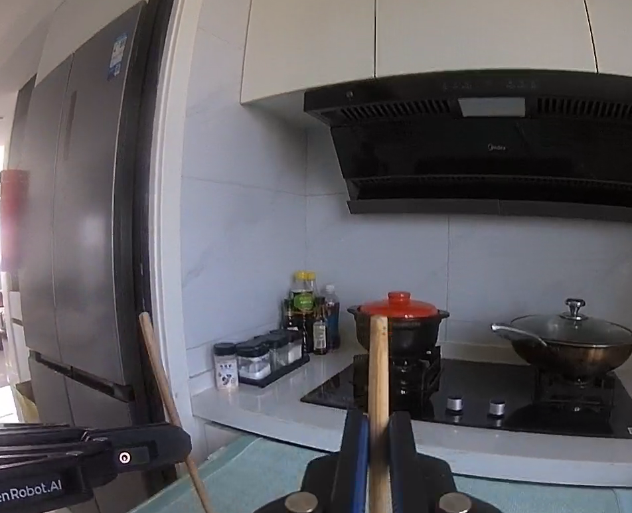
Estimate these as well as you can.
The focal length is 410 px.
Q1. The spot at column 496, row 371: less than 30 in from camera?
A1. No.

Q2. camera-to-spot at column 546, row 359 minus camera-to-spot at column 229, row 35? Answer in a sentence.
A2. That's about -10.7 in.

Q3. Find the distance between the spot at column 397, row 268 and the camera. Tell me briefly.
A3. 49.4 in from the camera.

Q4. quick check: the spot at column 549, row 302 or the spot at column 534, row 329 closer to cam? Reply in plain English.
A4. The spot at column 534, row 329, by the look of it.

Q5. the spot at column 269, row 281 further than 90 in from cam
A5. No.

